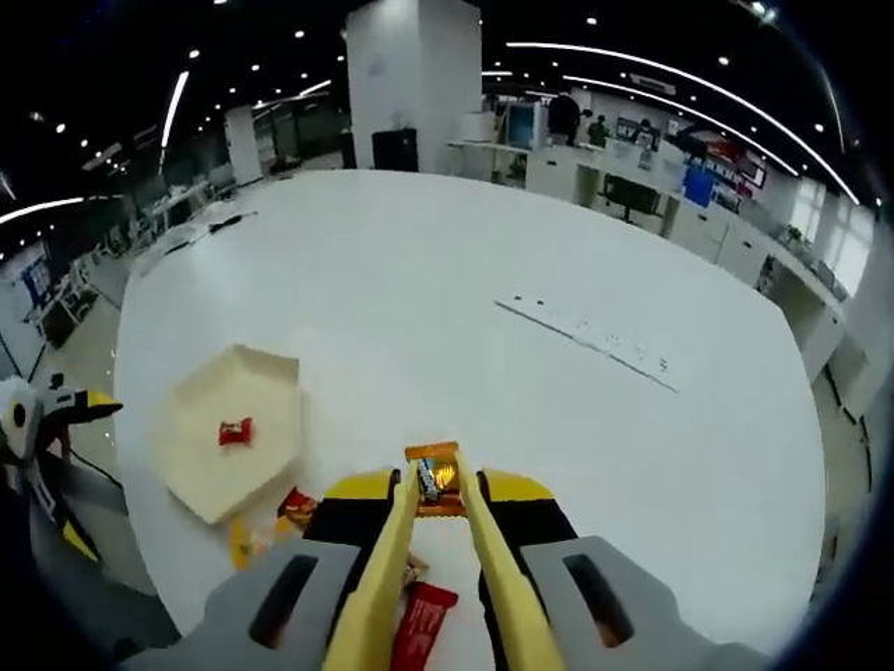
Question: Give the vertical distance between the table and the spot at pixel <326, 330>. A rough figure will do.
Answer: Its height is 0 cm.

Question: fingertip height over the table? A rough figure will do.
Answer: The drop is 12 cm.

